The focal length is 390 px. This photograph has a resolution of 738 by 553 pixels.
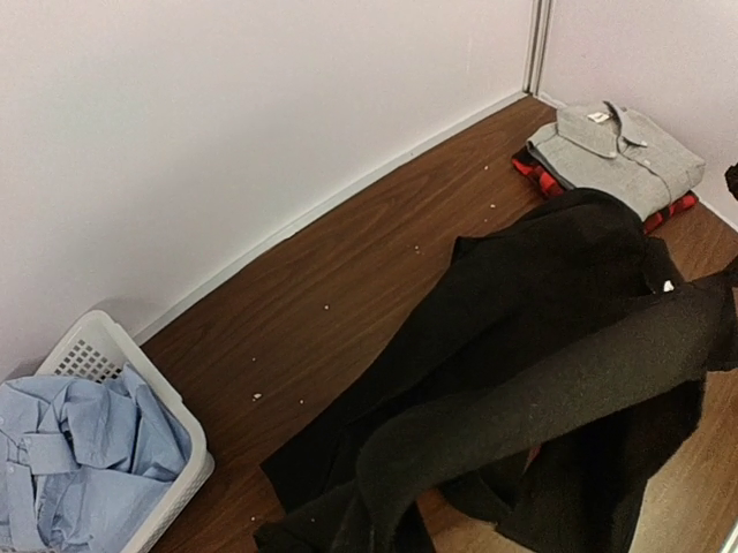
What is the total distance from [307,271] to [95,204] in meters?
0.286

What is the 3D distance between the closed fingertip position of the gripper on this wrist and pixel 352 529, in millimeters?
29

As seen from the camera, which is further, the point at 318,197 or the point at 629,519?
the point at 318,197

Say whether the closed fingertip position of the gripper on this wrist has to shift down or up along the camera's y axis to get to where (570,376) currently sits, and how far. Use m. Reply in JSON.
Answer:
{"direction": "up", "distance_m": 0.022}

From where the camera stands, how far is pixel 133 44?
0.275 meters

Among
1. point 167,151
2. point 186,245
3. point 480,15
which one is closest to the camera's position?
point 167,151

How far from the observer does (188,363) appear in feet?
1.488

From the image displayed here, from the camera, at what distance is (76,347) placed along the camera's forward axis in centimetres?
37.7

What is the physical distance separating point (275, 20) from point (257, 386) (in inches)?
16.74

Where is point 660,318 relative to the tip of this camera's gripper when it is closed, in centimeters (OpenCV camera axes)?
(11.3, -4.1, 3.6)

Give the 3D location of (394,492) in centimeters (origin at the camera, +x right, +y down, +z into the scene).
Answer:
(0.4, 4.6, 7.9)

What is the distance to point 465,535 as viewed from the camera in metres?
0.322

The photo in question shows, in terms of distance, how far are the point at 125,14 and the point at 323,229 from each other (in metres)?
0.384

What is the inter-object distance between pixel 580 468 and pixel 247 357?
397mm

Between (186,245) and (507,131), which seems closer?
(186,245)

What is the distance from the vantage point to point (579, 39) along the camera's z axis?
1.926ft

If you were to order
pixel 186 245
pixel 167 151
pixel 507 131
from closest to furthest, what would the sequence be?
pixel 167 151, pixel 186 245, pixel 507 131

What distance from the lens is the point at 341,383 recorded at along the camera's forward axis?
42.5 cm

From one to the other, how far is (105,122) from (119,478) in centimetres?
37.7

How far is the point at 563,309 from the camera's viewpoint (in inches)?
16.37

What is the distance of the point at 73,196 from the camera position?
1.065 feet

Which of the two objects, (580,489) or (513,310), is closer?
(580,489)

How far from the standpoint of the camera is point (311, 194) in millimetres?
568

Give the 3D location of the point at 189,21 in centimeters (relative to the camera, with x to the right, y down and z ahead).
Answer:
(-19.2, -27.2, 29.7)

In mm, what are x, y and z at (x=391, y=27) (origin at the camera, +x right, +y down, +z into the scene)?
(17, -363, 454)

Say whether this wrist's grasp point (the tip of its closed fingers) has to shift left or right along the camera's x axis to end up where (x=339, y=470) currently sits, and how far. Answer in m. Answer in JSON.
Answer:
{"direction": "left", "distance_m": 0.041}

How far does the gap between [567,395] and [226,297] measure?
47.3cm
